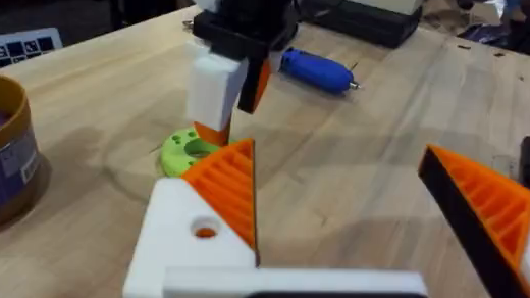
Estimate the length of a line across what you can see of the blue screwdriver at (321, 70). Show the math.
Physical span ≈ 4.7 cm
Edges: (315, 86), (326, 58)
Span in pixels = √((326 - 315)² + (86 - 58)²) = 30 px
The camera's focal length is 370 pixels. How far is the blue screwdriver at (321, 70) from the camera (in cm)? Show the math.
Distance = focal length · physical span / span in pixels = 370 · 4.7 / 30 = 58.0 cm
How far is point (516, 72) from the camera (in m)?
0.72
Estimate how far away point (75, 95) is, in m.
0.53
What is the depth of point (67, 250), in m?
0.33
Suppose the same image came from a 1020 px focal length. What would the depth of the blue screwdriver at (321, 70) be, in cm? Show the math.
Distance = focal length · physical span / span in pixels = 1020 · 4.7 / 30 = 159.8 cm
